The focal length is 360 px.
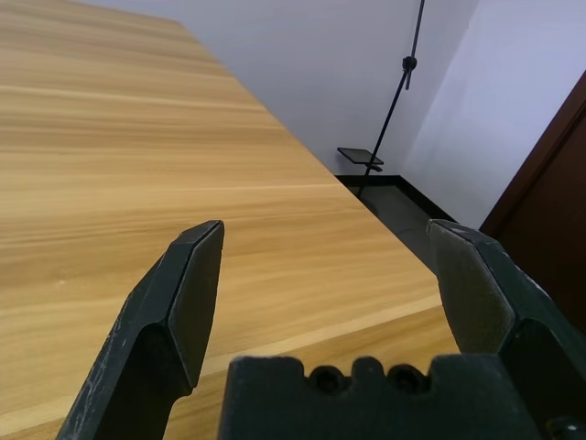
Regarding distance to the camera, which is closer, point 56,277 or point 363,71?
point 56,277

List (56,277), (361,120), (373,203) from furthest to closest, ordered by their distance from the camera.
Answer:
(373,203) → (361,120) → (56,277)

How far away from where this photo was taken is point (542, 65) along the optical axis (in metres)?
1.521

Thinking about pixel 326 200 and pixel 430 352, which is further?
pixel 326 200

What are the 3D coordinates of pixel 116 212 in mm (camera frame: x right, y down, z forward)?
(-126, -4, 262)

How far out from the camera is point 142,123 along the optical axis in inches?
15.84

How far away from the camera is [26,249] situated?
212mm

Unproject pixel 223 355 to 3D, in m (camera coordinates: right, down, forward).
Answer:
(-0.034, 0.071, 0.186)

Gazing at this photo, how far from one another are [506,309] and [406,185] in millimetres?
2273

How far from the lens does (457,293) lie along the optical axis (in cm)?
10.3

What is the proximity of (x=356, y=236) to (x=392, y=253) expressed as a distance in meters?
0.032

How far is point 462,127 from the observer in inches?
73.01

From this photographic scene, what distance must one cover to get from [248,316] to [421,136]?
6.869 ft

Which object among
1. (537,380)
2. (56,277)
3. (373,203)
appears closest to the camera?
(537,380)

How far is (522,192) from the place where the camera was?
5.165ft

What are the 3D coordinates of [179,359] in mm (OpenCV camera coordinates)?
(-26, 34, 86)

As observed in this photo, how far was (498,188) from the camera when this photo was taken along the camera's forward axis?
172.8 centimetres

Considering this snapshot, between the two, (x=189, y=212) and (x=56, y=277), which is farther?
(x=189, y=212)

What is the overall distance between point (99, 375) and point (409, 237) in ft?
6.347

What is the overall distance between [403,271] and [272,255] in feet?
0.340

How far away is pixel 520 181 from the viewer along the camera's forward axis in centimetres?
156.5

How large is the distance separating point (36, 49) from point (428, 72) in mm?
1787

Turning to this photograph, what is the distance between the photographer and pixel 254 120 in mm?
493
